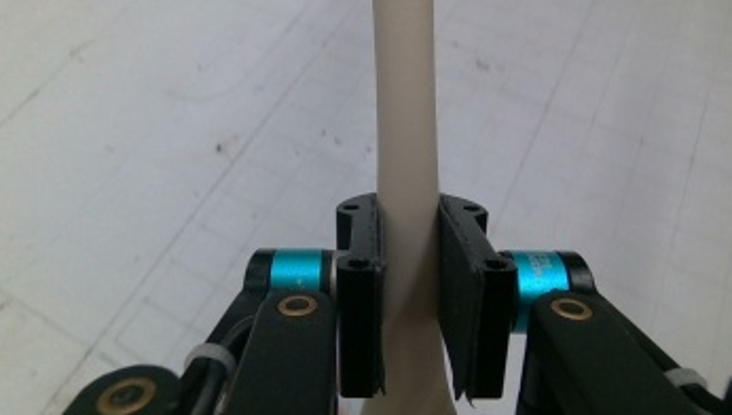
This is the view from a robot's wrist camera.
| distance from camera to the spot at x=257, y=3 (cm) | 27.7 |
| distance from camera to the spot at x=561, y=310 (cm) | 7.0 |
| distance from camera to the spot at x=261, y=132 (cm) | 23.1 |
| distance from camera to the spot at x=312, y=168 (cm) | 22.0 |
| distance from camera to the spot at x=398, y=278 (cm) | 9.7 |
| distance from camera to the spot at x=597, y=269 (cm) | 19.5 |
